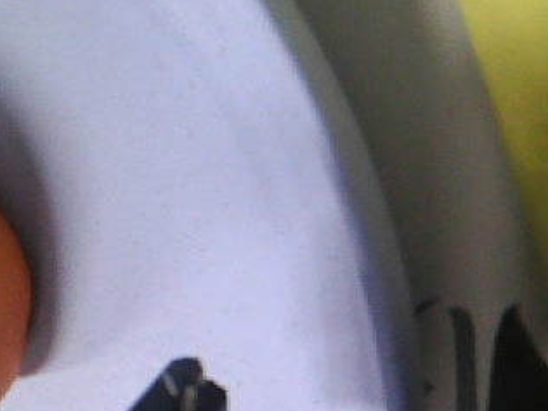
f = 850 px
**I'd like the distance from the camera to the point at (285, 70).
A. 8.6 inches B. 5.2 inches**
B

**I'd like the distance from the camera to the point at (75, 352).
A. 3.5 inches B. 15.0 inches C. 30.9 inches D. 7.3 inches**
D

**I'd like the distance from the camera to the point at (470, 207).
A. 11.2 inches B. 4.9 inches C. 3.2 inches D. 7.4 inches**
B

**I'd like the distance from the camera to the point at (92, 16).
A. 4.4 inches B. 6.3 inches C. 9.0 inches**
B

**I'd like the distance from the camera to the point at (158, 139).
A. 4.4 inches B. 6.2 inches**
B

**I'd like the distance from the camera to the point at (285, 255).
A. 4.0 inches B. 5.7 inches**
B

